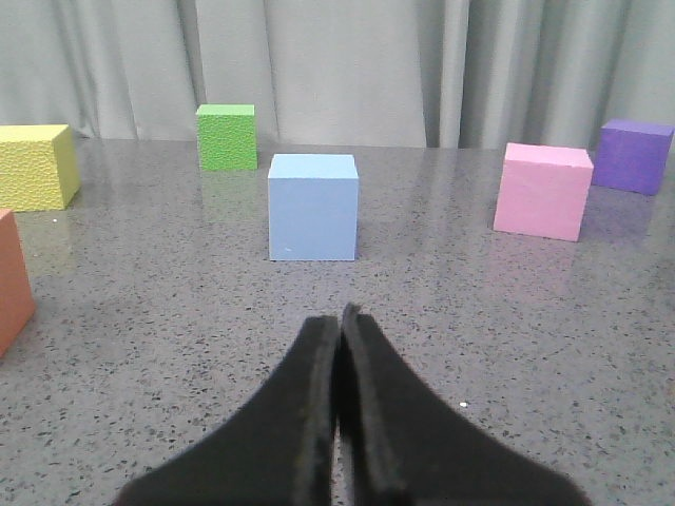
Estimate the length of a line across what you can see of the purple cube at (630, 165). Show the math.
Real span ≈ 6.9 cm
Endpoints: (626, 190), (638, 123)
Span in pixels = √((638 − 626)² + (190 − 123)²) = 68 px
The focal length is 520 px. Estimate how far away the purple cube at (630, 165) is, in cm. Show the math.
Depth = focal length × real span / span in pixels = 520 × 6.9 / 68 = 52.8 cm
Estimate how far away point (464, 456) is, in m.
0.064
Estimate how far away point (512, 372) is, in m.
0.254
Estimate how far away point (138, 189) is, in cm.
49.9
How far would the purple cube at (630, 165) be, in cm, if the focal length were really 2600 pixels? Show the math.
Depth = focal length × real span / span in pixels = 2600 × 6.9 / 68 = 263.8 cm
